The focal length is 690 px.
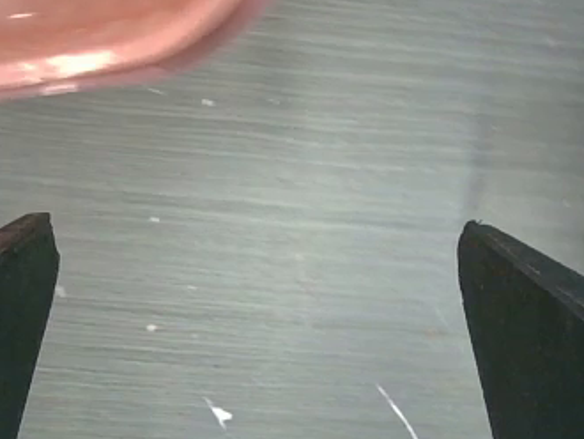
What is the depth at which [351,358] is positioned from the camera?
42.6 cm

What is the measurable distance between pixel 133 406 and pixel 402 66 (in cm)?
25.3

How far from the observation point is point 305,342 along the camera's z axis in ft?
1.380

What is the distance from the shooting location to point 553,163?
406mm

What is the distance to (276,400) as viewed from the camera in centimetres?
42.9

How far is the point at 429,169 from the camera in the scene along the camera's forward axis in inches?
15.74

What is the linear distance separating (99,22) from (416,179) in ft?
0.644

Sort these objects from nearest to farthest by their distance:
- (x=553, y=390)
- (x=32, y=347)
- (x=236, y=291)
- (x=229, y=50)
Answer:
(x=553, y=390) → (x=32, y=347) → (x=229, y=50) → (x=236, y=291)

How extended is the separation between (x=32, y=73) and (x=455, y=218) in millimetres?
272

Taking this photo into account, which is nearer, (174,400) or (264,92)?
(264,92)

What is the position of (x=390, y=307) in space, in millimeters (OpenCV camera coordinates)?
(58, 51, 420)

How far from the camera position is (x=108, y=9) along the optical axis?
0.357 m

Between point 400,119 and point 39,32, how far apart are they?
203mm

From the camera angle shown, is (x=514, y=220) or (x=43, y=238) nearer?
(x=43, y=238)

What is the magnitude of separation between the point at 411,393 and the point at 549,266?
33.5 cm

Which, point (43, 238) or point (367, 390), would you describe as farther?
point (367, 390)

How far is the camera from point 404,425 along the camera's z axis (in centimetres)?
44.1

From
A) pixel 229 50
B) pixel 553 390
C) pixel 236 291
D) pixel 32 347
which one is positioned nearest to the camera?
pixel 553 390

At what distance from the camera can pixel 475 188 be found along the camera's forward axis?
0.405 metres

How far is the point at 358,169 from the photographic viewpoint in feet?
1.299

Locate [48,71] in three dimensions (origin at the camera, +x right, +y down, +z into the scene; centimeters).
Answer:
(-7.4, -4.5, 20.4)

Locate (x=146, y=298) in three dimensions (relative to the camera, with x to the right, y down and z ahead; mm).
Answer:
(-84, 45, 404)

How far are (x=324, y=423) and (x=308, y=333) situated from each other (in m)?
0.060
